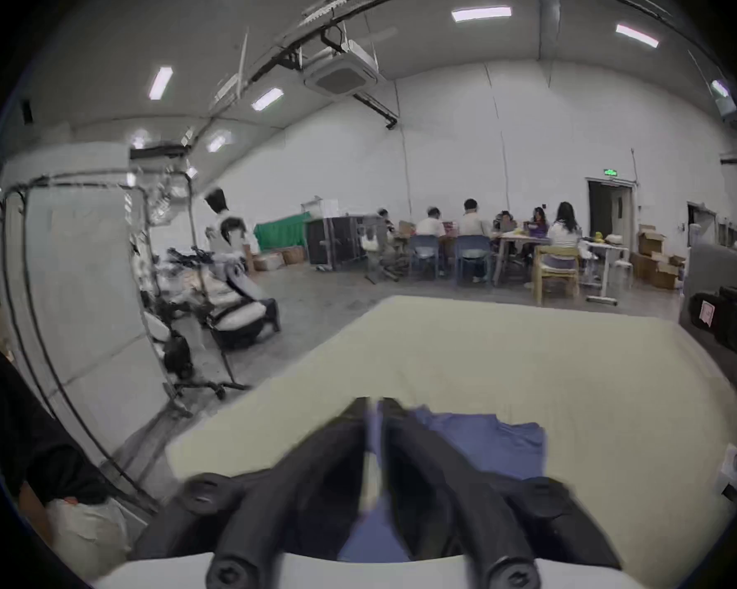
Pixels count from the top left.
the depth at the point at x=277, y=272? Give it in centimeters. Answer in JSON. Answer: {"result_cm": 634.5}
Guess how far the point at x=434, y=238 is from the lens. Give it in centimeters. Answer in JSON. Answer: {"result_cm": 326.1}
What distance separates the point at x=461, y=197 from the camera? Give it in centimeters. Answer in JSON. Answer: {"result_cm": 519.4}
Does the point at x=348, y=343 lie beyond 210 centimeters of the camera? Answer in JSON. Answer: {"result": false}
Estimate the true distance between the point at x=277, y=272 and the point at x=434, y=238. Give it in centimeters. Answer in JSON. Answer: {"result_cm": 470.0}
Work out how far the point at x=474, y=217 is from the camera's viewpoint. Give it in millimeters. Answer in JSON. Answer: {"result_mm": 2790}
